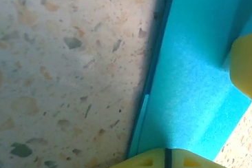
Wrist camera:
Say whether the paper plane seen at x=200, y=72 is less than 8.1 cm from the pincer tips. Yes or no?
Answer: Yes
